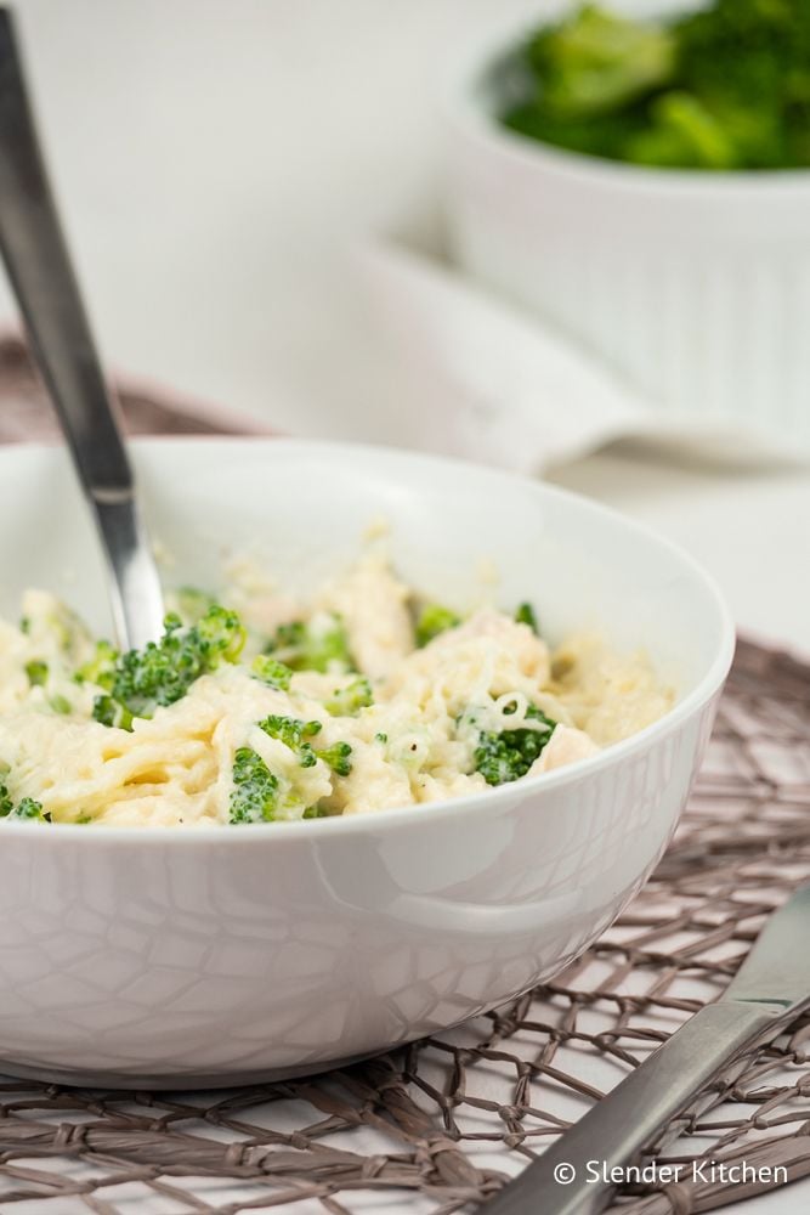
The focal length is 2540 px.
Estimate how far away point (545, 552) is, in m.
0.490
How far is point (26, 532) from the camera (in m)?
0.512
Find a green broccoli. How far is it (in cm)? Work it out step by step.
Pixel: (169, 666)
Edges: (95, 717), (238, 617)
Size in pixels = sqrt((238 - 95)^2 + (717 - 617)^2) = 174 px
Actual size: about 3.1 cm
Distance from the camera = focal length * actual size / size in pixels = 2540 * 3.1 / 174 = 45.3 cm
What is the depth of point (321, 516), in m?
0.515
